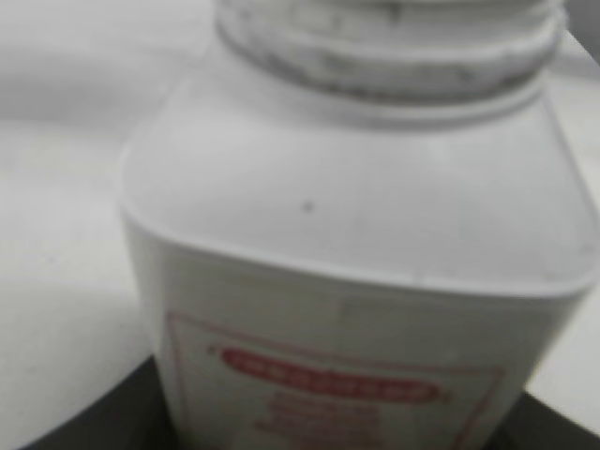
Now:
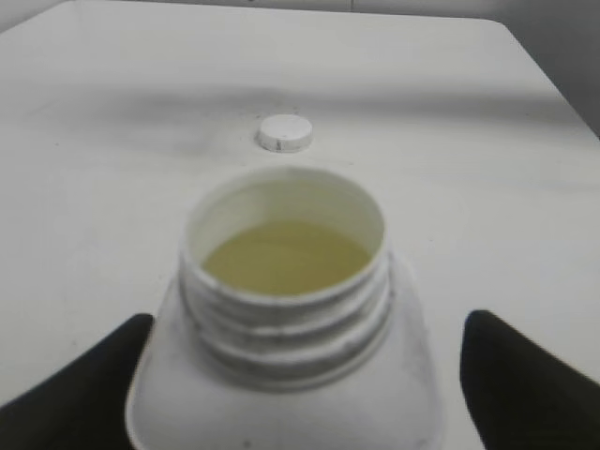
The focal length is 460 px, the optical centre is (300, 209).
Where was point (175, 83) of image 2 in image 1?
out of view
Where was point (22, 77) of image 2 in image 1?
out of view
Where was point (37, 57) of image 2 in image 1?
out of view
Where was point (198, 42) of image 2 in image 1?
out of view
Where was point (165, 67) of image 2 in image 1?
out of view
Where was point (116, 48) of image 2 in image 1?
out of view
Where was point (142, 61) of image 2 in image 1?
out of view
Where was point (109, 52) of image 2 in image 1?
out of view
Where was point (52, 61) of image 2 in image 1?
out of view
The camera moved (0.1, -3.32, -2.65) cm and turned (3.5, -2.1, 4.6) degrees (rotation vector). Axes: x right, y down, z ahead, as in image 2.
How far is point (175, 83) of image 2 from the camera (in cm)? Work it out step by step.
Match in image 1: out of view, so can't triangulate
Depth: about 41.2 cm
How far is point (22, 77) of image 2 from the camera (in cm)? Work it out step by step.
Match in image 1: out of view, so can't triangulate
Depth: about 41.2 cm
